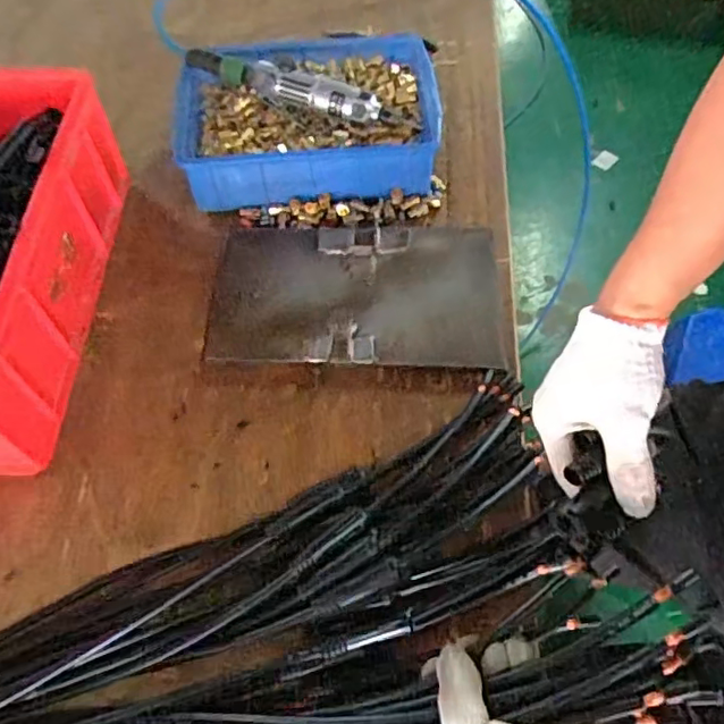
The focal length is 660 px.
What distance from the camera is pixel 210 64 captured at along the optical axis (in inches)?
30.50

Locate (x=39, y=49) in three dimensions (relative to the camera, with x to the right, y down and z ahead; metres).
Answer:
(-0.500, -0.484, 1.021)

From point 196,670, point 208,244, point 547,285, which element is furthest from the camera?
point 547,285

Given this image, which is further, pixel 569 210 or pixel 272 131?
pixel 569 210

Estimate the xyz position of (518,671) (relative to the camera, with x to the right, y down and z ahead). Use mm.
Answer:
(100, 198, 422)

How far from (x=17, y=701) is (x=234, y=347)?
34.0 centimetres

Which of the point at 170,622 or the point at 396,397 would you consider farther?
the point at 396,397

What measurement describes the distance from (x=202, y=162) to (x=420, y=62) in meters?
0.307

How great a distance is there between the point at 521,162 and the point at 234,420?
4.782 ft

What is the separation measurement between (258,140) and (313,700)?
1.961 ft

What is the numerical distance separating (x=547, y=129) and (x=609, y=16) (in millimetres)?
489

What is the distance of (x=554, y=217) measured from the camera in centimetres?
173.5

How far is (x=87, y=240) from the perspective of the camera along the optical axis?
0.685m

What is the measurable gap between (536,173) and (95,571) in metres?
1.593

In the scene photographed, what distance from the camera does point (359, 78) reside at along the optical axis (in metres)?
0.812

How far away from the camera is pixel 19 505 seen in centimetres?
59.1

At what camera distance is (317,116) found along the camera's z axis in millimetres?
769

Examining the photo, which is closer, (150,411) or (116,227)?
(150,411)

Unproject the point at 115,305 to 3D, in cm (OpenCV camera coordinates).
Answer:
(-26.8, -6.1, 71.5)

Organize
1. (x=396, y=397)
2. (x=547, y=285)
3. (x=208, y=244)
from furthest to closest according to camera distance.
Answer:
1. (x=547, y=285)
2. (x=208, y=244)
3. (x=396, y=397)

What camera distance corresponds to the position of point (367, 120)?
2.471 feet

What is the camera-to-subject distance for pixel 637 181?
1732 mm

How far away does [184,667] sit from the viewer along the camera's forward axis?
49.9cm
